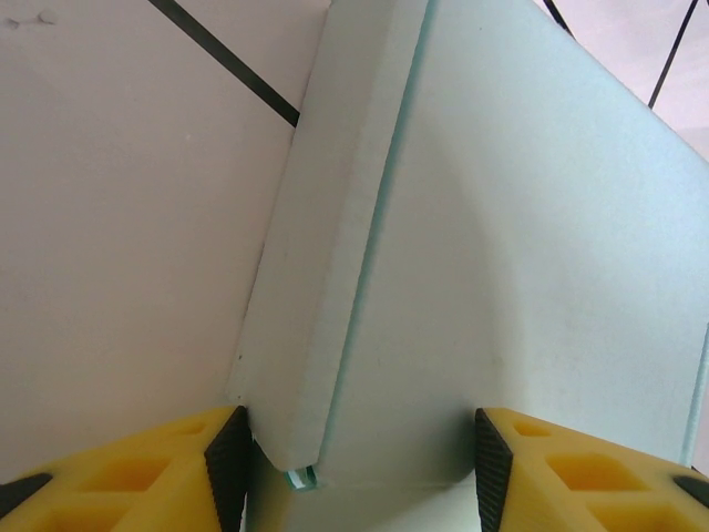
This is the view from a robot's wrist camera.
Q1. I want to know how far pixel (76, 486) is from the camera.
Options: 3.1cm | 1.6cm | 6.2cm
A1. 6.2cm

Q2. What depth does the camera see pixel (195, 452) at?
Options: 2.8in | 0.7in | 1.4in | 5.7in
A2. 2.8in

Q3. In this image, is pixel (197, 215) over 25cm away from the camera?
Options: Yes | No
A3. No

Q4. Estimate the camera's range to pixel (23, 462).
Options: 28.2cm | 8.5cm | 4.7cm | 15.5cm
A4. 8.5cm

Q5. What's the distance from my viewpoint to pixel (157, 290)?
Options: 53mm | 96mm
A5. 96mm

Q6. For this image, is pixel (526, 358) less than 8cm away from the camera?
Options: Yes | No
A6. No

